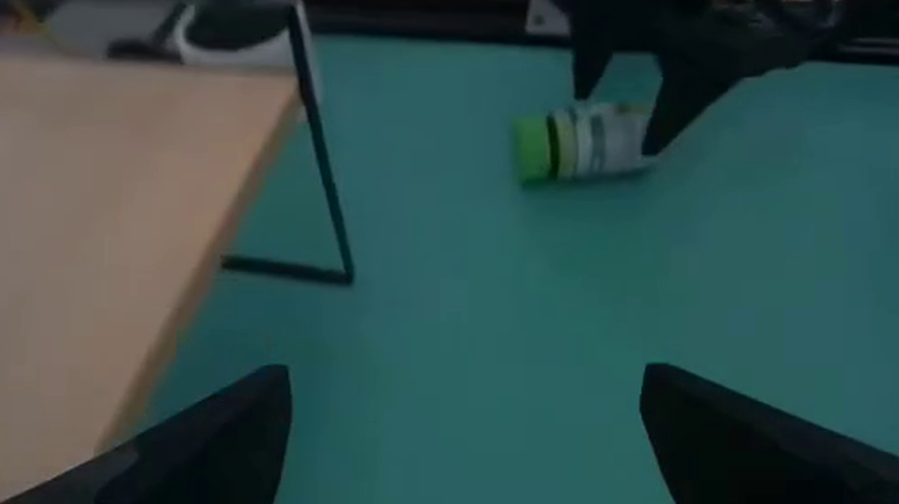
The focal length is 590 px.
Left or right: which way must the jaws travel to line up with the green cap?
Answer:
right
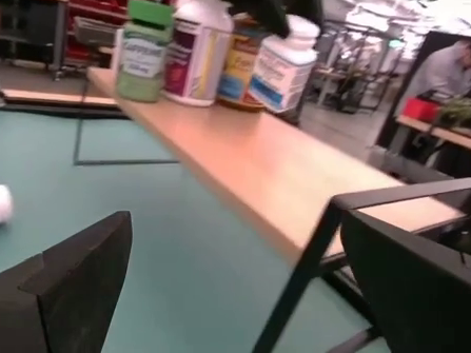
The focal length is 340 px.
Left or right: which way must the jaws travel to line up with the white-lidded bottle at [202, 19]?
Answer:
left
